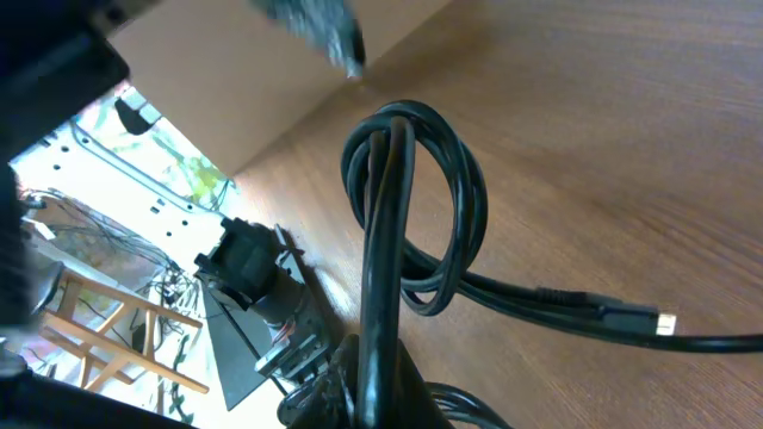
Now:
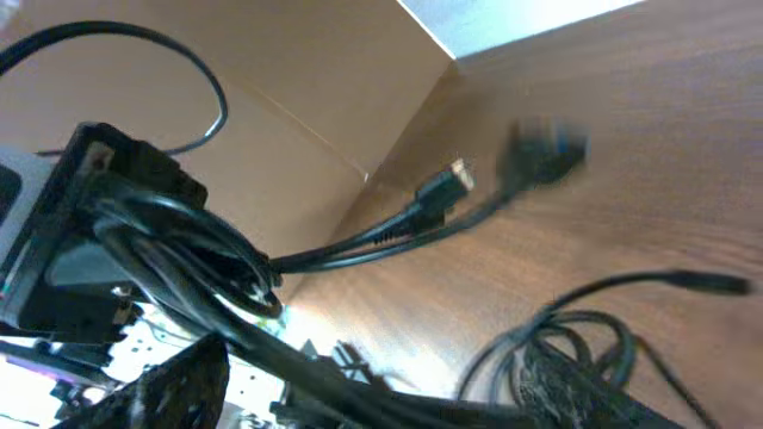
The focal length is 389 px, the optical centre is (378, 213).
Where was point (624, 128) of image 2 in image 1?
[632, 95]
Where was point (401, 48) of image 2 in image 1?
out of view
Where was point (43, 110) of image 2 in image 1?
out of view
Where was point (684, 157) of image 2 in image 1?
[680, 139]
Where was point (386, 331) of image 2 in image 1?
[330, 228]
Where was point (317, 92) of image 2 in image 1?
out of view
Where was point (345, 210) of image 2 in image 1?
[318, 102]
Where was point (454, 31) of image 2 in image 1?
out of view
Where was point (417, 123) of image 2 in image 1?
[421, 35]
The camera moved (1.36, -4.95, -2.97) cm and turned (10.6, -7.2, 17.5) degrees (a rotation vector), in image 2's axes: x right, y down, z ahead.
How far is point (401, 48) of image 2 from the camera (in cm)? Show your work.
In image 1: out of view, so can't triangulate
Depth by eye: about 101.5 cm
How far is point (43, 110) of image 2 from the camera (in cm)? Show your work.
In image 1: out of view, so can't triangulate
Depth by eye: about 74.6 cm
